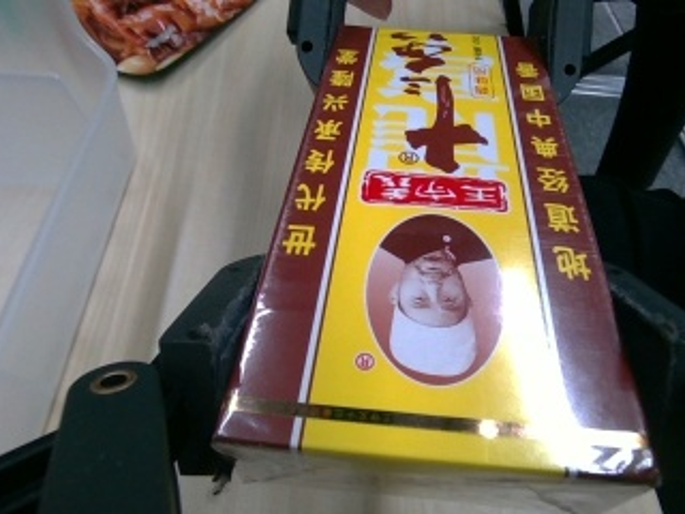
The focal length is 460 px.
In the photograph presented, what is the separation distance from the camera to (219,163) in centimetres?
24.0

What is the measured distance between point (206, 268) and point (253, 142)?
8.0cm

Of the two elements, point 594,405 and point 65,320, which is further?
point 65,320

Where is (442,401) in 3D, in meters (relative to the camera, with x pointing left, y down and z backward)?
(-0.013, 0.019, -0.060)

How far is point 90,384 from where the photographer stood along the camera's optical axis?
0.211 ft

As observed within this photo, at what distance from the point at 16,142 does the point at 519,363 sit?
0.734 feet

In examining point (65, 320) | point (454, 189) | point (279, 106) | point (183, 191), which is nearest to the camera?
point (454, 189)

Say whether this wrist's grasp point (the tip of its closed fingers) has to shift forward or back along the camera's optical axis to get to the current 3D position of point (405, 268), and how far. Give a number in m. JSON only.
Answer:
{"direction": "back", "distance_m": 0.038}

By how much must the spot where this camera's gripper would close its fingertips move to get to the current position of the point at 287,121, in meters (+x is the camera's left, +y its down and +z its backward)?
(0.048, -0.082, -0.149)

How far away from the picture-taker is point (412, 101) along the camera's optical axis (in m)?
0.104

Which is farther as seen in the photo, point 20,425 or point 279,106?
point 279,106

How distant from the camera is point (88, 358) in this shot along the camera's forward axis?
0.181m

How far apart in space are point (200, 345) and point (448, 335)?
0.035 m

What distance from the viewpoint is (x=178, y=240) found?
213 millimetres

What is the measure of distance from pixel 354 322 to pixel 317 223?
0.068ft

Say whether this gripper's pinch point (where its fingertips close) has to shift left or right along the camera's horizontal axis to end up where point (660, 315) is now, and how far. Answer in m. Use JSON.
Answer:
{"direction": "right", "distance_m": 0.027}

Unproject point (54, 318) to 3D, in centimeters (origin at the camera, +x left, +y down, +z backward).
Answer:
(9.6, 2.0, -16.1)

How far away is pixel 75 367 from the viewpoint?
179 mm

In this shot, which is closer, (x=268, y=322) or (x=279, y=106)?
(x=268, y=322)

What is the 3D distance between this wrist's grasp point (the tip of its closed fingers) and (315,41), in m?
0.064

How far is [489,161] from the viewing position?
0.299 feet

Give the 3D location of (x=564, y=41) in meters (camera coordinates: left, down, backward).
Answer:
(-0.054, -0.052, -0.109)

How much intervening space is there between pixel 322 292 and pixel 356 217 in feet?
0.057

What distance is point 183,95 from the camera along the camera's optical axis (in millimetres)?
269

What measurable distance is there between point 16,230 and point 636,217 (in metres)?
0.379

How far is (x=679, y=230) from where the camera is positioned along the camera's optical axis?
0.320 m

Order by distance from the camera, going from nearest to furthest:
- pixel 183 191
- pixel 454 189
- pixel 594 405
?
pixel 594 405 < pixel 454 189 < pixel 183 191
